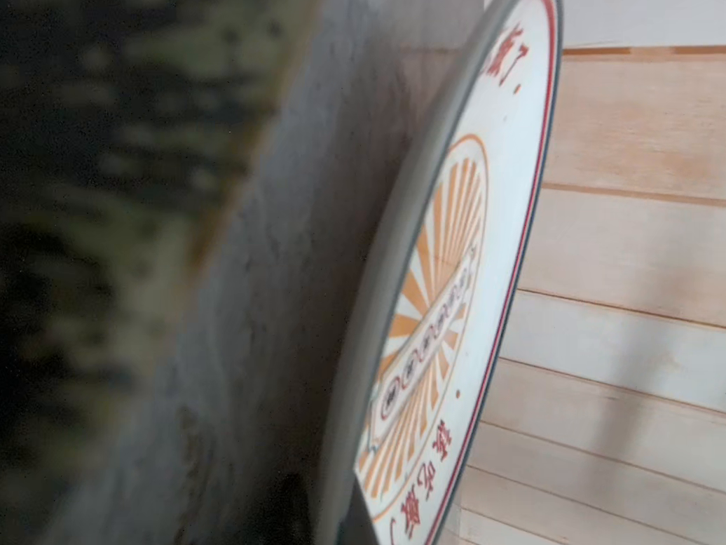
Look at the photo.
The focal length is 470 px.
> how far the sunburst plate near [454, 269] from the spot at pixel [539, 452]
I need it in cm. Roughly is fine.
30 cm.
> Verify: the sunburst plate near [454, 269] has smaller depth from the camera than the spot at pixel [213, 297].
No.
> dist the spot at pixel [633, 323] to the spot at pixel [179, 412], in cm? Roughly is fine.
29 cm.
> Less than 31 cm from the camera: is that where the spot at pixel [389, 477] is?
Yes.
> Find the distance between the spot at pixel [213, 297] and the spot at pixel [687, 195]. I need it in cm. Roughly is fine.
24 cm.
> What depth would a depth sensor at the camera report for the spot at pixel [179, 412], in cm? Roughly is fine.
6 cm.
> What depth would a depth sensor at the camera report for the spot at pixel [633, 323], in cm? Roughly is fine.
29 cm.
